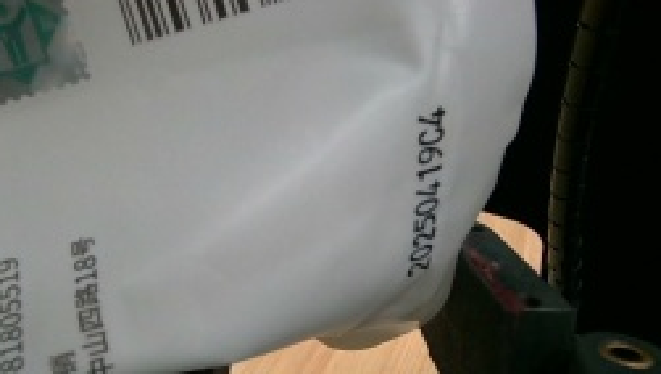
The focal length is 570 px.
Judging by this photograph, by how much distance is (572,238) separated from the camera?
22.0 centimetres

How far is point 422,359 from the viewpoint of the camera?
279mm

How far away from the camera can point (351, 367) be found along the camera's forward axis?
0.266 metres

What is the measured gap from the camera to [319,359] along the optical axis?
26.7 centimetres

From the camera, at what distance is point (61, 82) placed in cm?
6.7
